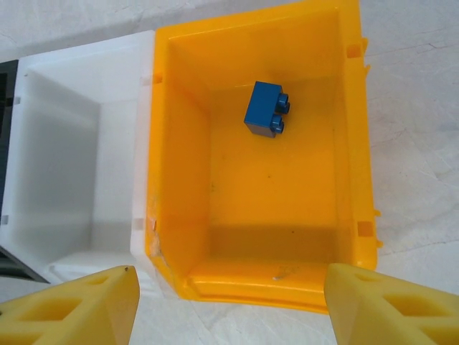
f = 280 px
Which half of the photo could be discarded by mistake without losing the part of the white container seen at (x=119, y=172), right or left?
right
Were the photo reflected across its vertical midline, where would the white container seen at (x=119, y=172) end up, left or right?
right
